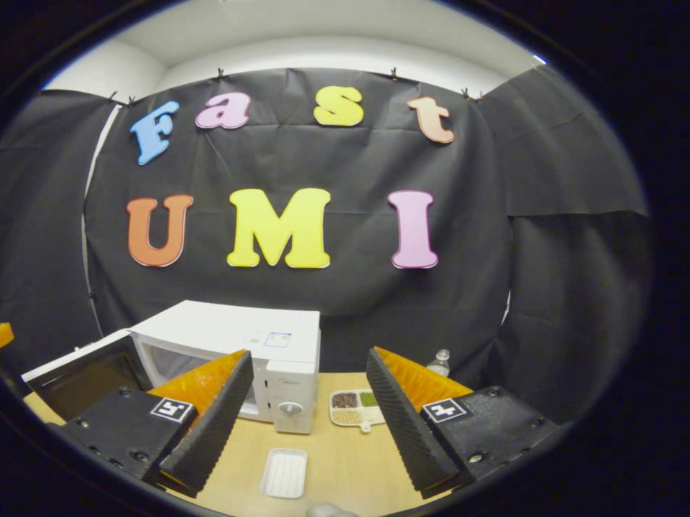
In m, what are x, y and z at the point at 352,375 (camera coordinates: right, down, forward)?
(0.040, 0.413, 0.644)

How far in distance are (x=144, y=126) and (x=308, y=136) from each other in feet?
2.62

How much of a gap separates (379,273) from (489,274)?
45.2 cm

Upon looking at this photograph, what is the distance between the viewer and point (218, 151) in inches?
26.07

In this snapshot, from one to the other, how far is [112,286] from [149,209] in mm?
468

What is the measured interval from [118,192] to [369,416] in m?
1.33

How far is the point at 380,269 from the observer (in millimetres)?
756

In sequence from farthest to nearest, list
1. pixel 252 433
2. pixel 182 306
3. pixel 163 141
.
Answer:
1. pixel 163 141
2. pixel 182 306
3. pixel 252 433

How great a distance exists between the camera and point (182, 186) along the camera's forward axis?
0.65m

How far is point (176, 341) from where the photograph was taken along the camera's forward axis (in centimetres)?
33.8

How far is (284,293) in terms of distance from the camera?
0.74 m

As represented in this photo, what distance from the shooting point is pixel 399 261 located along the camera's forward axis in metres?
0.76

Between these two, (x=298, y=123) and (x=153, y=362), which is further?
(x=298, y=123)

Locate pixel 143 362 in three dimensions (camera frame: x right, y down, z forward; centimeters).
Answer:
(-45.5, 28.1, 32.7)

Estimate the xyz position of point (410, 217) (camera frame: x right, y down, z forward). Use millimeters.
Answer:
(226, -156, 751)

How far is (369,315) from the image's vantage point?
2.507ft

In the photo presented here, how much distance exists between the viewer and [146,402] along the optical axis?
4.6 centimetres

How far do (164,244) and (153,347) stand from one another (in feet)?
1.59

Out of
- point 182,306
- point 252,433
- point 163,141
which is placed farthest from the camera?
point 163,141

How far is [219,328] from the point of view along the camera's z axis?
0.43m

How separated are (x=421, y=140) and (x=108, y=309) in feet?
5.32

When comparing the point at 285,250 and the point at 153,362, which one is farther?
the point at 285,250

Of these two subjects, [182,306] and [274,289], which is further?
[274,289]
